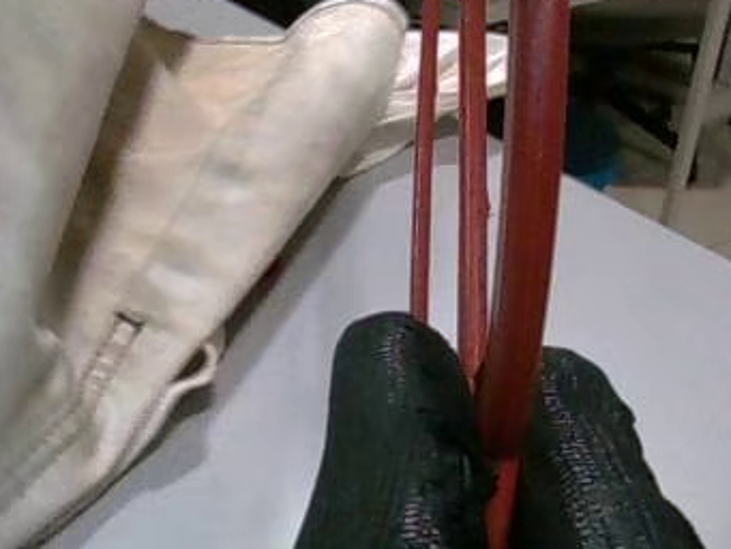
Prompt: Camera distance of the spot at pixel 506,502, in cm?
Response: ~6.9 cm

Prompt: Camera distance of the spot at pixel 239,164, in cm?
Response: ~31.9 cm

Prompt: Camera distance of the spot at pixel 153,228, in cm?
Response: ~29.2 cm

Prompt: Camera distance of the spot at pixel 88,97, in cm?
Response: ~28.4 cm

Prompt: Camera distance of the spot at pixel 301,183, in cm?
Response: ~33.3 cm

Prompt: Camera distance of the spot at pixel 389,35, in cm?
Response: ~42.9 cm

